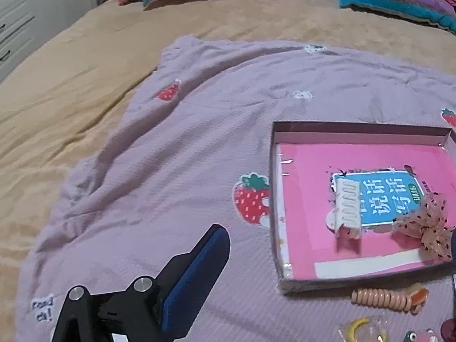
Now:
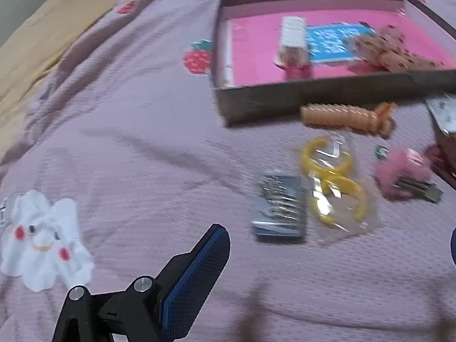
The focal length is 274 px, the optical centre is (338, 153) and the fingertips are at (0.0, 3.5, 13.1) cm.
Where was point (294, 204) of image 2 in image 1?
out of view
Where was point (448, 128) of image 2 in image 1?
out of view
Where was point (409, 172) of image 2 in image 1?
out of view
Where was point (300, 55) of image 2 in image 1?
[353, 232]
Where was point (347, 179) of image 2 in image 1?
out of view
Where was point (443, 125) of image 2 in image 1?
out of view
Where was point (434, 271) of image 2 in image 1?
out of view
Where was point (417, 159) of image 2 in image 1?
out of view
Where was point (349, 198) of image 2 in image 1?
out of view
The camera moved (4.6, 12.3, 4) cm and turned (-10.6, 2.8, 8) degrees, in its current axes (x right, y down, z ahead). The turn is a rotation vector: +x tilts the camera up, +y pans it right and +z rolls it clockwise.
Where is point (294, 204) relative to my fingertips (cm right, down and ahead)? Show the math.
Same point in image 1: out of view, so can't triangulate
Depth by eye ≈ 17.8 cm
Right of the camera = (x - centre x) * depth / focal length = (294 - 338) * 17.8 / 274 = -2.9 cm
Down from the camera = (y - centre y) * depth / focal length = (204 - 153) * 17.8 / 274 = 3.3 cm
From the fingertips = (right, down, depth) - fingertips = (-2.9, 3.3, 17.8) - (0.0, 3.5, 13.1) = (-2.9, -0.2, 4.7) cm
Is that point where the fingertips would close? no
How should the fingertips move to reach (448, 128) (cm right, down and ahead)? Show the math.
Same point in image 1: out of view, so can't triangulate
Depth by eye ≈ 21.6 cm
Right of the camera ≈ 9.2 cm
Down from the camera ≈ -2.1 cm
From the fingertips = (right, down, depth) - fingertips = (9.2, -2.1, 21.6) - (0.0, 3.5, 13.1) = (9.2, -5.6, 8.5) cm
Is that point where the fingertips would close? no
